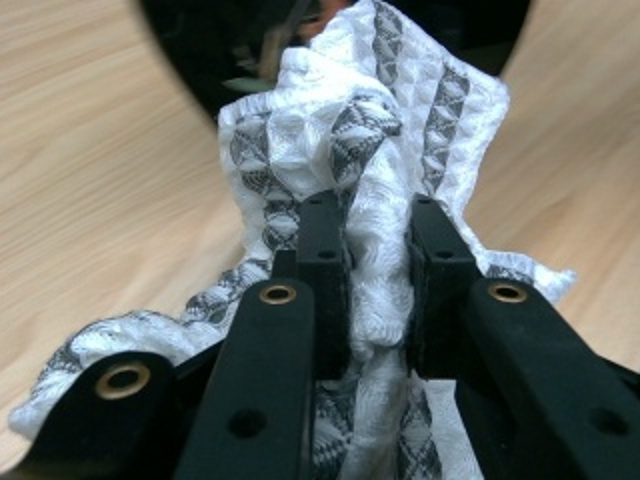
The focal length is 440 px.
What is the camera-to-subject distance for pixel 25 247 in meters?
0.21

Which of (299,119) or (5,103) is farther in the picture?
(5,103)

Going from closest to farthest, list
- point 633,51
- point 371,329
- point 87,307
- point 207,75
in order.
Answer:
point 371,329
point 207,75
point 87,307
point 633,51

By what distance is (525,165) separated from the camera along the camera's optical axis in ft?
0.84

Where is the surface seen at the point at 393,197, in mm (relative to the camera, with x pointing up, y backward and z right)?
(10, -96, 16)

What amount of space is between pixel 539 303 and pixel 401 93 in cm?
8.4

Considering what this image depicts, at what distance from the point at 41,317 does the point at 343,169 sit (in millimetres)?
160

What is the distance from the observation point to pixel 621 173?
255 millimetres

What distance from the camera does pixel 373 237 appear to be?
9.2 cm

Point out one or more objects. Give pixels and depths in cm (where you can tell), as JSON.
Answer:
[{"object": "plate", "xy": [203, 51]}, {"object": "bunched cloth", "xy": [383, 111], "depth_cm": 10.5}]

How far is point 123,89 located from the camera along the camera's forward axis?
0.924ft

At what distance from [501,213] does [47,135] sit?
261 millimetres

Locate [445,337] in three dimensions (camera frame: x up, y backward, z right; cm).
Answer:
(-1.9, -8.4, 2.5)

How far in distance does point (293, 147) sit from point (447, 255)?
52 millimetres

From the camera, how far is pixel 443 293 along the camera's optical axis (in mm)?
81

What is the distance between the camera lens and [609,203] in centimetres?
24.1

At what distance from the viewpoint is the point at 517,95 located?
0.30m

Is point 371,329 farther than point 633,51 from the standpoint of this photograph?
No
